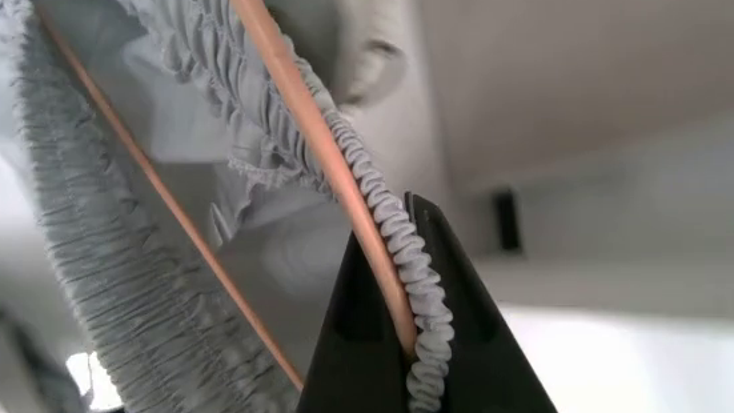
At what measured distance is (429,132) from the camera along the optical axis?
4.736 ft

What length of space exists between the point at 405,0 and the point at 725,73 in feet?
3.158

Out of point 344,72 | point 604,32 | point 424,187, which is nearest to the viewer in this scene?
point 344,72

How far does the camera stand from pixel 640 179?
3.670 feet

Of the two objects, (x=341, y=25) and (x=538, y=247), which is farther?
(x=538, y=247)

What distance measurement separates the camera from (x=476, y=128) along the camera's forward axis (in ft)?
4.381

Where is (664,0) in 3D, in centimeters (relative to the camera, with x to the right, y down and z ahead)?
(63.3, -43.9, 92.7)

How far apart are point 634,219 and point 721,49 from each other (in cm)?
44.9

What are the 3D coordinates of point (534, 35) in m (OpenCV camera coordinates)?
(0.444, -0.456, 1.158)

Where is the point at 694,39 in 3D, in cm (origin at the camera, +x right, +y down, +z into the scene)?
(67.3, -34.4, 89.1)

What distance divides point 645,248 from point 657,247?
28mm

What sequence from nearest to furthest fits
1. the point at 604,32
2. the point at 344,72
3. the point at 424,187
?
1. the point at 344,72
2. the point at 604,32
3. the point at 424,187

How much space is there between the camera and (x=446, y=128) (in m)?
1.421

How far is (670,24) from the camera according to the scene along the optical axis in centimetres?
92.1

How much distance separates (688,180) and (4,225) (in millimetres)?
1517

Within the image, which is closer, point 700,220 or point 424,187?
point 700,220

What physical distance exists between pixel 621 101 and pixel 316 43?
28.75 inches

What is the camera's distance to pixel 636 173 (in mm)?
1122

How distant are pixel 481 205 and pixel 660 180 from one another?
55.5 centimetres

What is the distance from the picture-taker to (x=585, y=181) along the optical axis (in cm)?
123.3

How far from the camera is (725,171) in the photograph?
0.994 meters

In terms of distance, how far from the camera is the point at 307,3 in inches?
39.15
